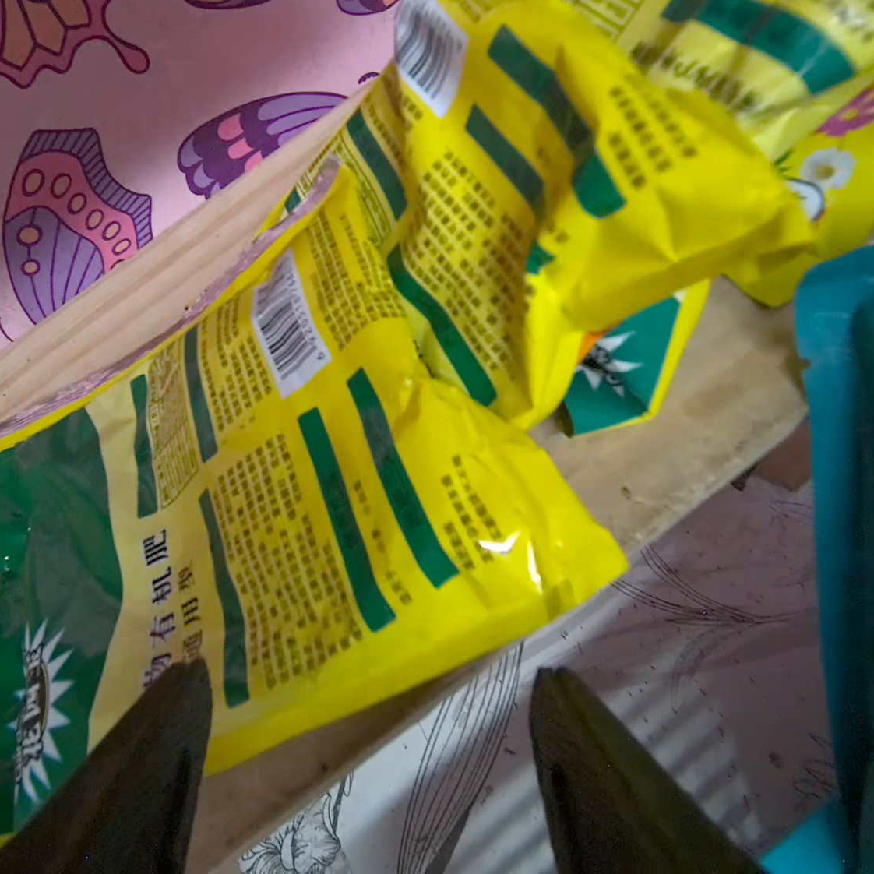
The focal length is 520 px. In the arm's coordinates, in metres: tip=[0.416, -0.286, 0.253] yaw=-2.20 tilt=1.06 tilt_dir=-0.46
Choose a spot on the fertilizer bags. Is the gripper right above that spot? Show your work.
Fertilizer bags: at (295, 505)
Spot straight below the gripper: (371, 693)
Offset right in the picture ≈ -0.013 m
Offset up in the picture ≈ 0.031 m
Picture right, in the arm's axes = (cos(yaw), sin(yaw)) = (cos(-2.20), sin(-2.20)) = (-0.589, -0.808)
Picture up, in the arm's axes = (-sin(yaw), cos(yaw)) = (0.808, -0.589)
Move = offset right × picture right + offset up × picture up = -0.013 × (-0.589, -0.808) + 0.031 × (0.808, -0.589) = (0.033, -0.008) m
Goal = tip + move = (0.416, -0.286) + (0.033, -0.008) = (0.449, -0.294) m
Distance to move = √(0.033² + (-0.008)²) = 0.034 m
Lined up (within 0.02 m)? 0.034 ≥ 0.02, so no
